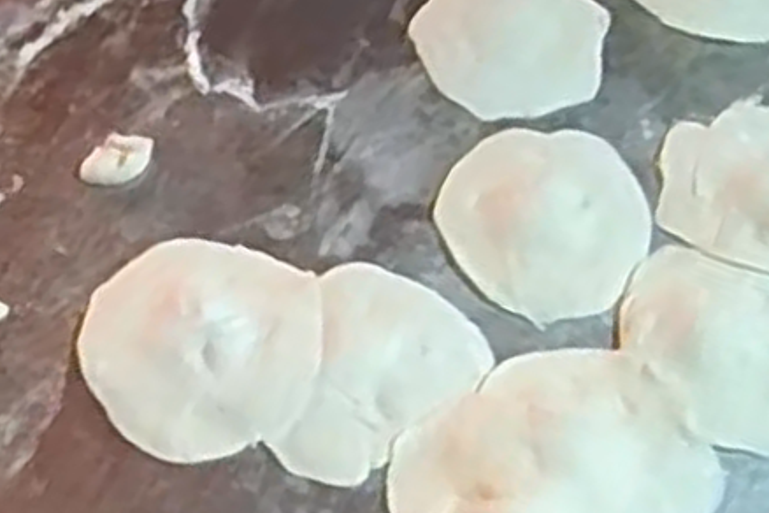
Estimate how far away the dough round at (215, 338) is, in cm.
51.4
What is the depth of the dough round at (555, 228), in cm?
55.8
